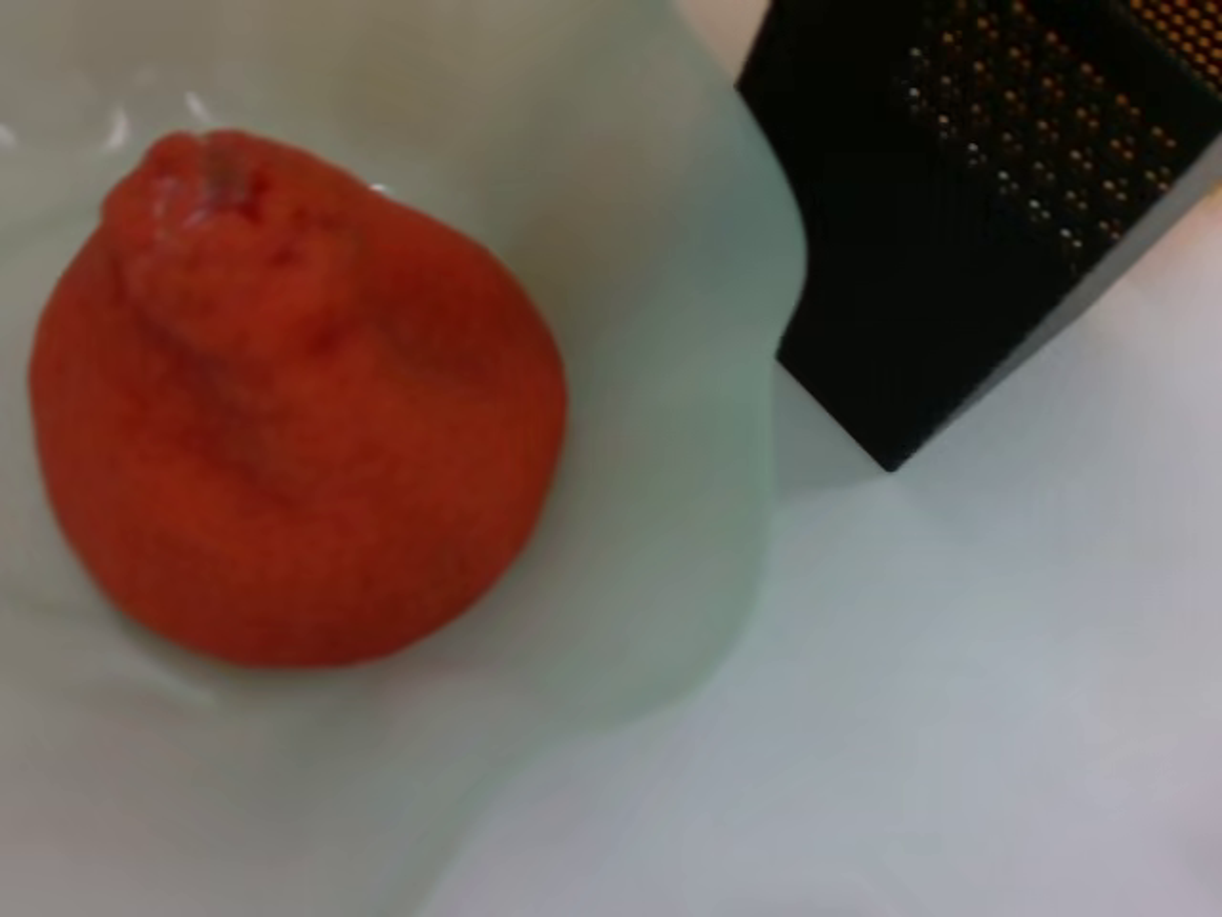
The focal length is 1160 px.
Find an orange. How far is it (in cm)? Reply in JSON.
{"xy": [289, 402], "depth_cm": 16.1}
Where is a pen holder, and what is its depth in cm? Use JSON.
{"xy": [974, 191], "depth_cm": 18.6}
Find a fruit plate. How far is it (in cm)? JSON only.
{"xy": [650, 230], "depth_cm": 21.1}
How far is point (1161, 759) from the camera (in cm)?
23.5
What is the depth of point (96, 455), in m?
0.175
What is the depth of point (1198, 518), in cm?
26.3
